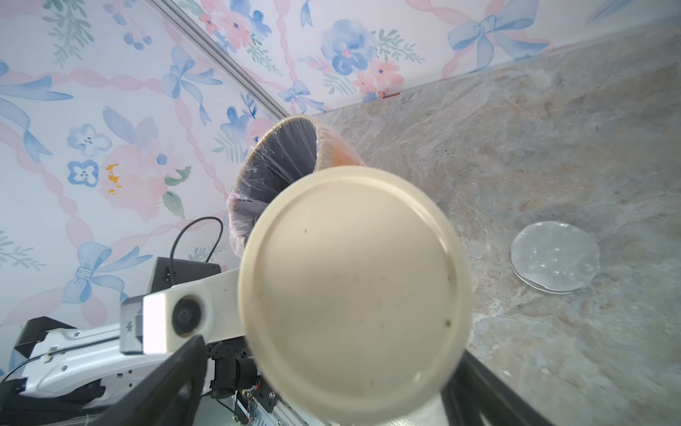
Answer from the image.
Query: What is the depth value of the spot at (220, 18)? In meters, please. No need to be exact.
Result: 0.66 m
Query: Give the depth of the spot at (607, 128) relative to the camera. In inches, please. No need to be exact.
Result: 14 in
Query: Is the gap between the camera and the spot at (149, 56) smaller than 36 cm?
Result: no
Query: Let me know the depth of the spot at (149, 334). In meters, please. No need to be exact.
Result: 0.13 m
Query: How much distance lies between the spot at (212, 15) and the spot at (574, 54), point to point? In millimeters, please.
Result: 822 mm
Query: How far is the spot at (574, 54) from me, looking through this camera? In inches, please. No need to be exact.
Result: 17 in
